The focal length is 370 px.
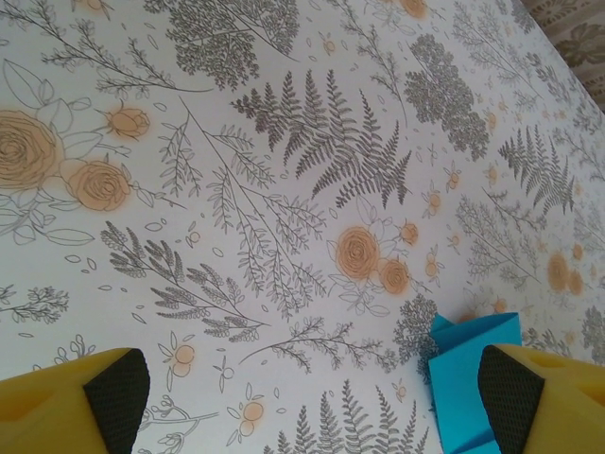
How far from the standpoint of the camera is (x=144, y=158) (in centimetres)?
20.9

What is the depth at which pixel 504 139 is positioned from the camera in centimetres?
39.1

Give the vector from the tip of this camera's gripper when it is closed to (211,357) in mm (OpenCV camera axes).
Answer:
(-58, 43, 124)

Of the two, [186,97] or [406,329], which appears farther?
[406,329]

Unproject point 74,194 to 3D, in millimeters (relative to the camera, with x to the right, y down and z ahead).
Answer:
(-121, -17, 190)

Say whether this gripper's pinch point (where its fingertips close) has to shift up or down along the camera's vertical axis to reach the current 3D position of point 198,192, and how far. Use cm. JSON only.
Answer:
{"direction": "up", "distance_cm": 5.6}

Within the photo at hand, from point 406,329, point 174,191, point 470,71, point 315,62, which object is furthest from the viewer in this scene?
point 470,71

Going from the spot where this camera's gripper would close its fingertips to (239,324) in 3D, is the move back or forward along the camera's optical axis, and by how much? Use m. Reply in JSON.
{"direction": "forward", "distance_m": 0.135}

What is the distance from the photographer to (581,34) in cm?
44.6

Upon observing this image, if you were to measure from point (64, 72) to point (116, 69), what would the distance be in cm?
2.6

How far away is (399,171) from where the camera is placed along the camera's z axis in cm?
30.8

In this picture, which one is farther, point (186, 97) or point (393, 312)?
point (393, 312)

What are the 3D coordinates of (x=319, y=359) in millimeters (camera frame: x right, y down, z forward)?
(10, 92, 255)

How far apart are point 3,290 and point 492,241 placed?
38.2 centimetres

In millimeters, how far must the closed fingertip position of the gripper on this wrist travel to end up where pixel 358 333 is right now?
189

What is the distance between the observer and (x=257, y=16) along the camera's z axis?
0.253 metres

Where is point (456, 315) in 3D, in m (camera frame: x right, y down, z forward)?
(0.135, 0.079, 0.328)

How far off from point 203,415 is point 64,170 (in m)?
0.155

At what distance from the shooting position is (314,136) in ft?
0.881

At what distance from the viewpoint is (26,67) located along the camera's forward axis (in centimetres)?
18.4

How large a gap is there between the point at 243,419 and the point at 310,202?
0.480 feet

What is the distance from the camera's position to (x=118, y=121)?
0.668 feet

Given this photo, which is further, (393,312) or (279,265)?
(393,312)

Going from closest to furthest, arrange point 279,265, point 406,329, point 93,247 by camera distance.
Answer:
point 93,247
point 279,265
point 406,329

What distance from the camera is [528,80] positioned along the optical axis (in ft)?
1.397

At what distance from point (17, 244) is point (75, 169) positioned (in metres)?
0.045

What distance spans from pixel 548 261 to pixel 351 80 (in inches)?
12.26
